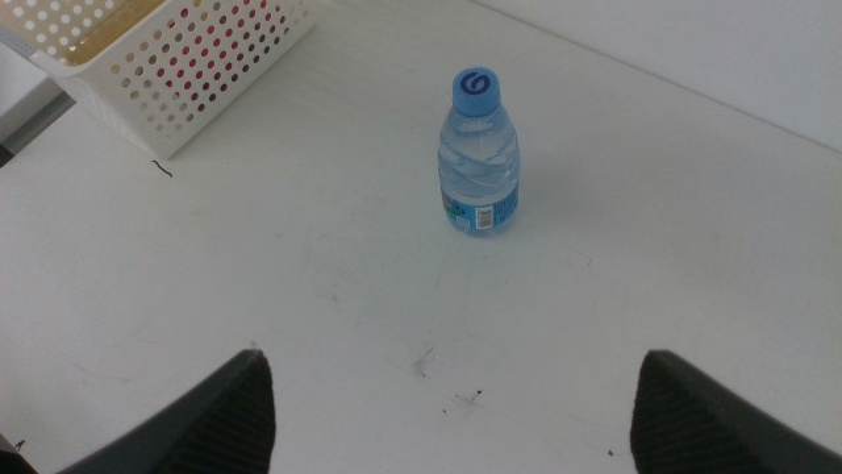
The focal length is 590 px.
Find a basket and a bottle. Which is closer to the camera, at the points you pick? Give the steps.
Basket: pixel (155, 79), depth ≈ 53.1 cm
Bottle: pixel (478, 146), depth ≈ 42.4 cm
Depths: 42.4 < 53.1
Answer: bottle
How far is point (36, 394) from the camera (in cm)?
49.4
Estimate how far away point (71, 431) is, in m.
0.476
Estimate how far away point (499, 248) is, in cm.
52.5
